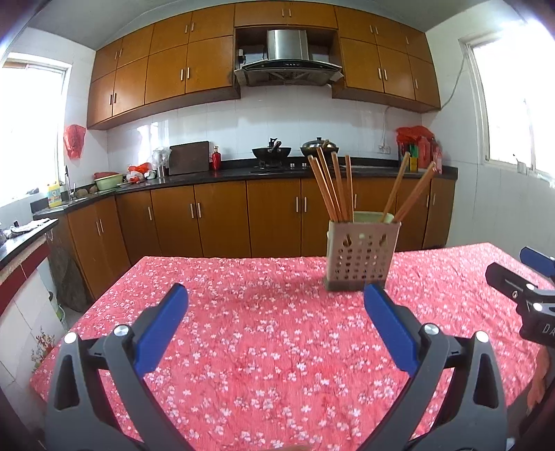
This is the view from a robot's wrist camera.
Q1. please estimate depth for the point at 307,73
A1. Approximately 1.40 m.

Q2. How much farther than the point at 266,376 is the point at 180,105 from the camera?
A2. Approximately 1.38 m.

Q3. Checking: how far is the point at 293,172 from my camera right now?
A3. Approximately 1.38 m.

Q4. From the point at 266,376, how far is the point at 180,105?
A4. Approximately 2.09 m.

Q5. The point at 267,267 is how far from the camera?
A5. Approximately 0.48 m.

